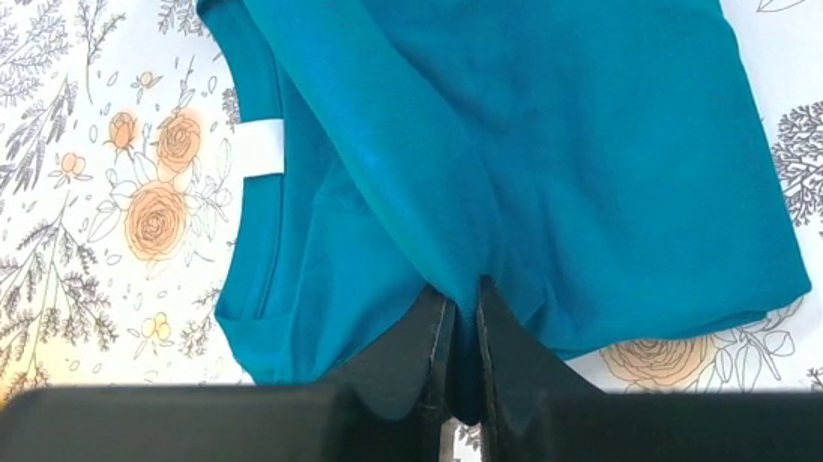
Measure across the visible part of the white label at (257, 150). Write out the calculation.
True size ≈ 2.5 cm
Edge pixels: (257, 120), (257, 176)
Apparent size = 176 - 120 = 56 px
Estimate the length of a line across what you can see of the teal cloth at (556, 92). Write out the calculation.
True size ≈ 20.9 cm
Edge pixels: (241, 115), (745, 79)
Apparent size = sqrt((745 - 241)^2 + (115 - 79)^2) = 505 px
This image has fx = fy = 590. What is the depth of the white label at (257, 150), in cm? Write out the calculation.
Depth = focal length * true size / apparent size = 590 * 2.5 / 56 = 26.3 cm
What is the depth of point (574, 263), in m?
0.197
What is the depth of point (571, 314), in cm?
19.7
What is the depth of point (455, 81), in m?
0.216
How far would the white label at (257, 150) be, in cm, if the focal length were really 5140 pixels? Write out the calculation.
Depth = focal length * true size / apparent size = 5140 * 2.5 / 56 = 229.5 cm
